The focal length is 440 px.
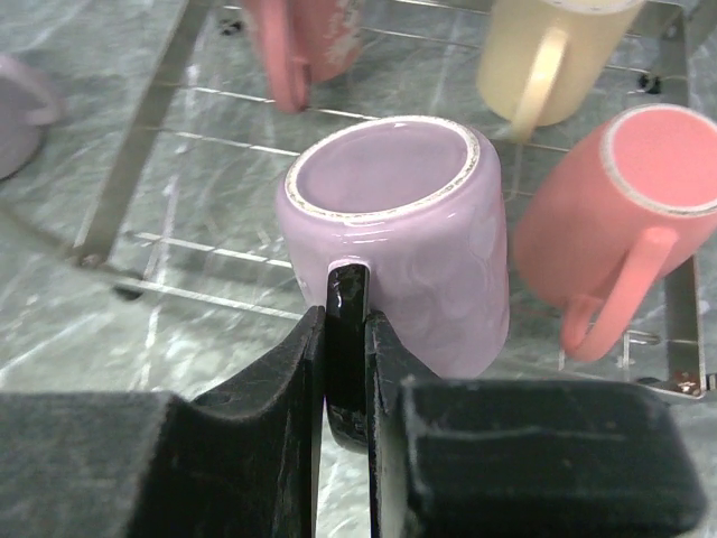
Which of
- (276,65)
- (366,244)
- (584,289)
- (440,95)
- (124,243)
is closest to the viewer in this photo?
(366,244)

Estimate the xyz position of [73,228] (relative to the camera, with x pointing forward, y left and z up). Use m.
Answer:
(0.356, 0.240, 0.031)

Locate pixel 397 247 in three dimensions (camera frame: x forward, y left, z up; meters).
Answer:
(0.144, -0.010, 0.006)

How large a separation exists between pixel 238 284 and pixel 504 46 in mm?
246

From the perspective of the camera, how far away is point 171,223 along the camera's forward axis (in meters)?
0.353

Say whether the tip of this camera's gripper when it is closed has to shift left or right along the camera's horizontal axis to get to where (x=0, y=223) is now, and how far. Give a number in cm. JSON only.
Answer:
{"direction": "left", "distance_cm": 18.1}

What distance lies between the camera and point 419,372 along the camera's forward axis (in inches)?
3.59

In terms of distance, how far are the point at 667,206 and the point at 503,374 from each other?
0.538 feet

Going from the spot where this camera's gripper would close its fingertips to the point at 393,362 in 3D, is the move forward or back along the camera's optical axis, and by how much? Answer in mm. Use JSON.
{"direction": "back", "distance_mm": 52}

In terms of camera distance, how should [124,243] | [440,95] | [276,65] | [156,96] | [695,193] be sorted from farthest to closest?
[440,95]
[124,243]
[156,96]
[276,65]
[695,193]

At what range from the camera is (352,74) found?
391mm

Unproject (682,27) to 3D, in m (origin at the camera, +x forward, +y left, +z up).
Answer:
(0.313, -0.227, 0.171)

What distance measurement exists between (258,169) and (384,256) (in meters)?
0.252

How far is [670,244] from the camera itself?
0.181 m

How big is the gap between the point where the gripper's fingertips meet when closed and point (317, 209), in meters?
0.039

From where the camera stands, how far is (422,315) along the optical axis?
159mm

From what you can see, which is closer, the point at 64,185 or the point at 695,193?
the point at 695,193

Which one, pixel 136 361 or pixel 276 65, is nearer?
pixel 276 65

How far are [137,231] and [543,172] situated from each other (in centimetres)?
33.1

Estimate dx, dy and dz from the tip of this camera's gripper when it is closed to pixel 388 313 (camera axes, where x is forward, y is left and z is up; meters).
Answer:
(0.004, -0.010, 0.000)

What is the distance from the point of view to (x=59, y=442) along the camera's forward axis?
3.1cm

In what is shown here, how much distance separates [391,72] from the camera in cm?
39.0

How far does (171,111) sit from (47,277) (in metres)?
0.172

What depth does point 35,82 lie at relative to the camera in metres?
0.333

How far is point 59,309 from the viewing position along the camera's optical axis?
0.335 m

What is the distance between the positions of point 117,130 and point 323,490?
1.123ft
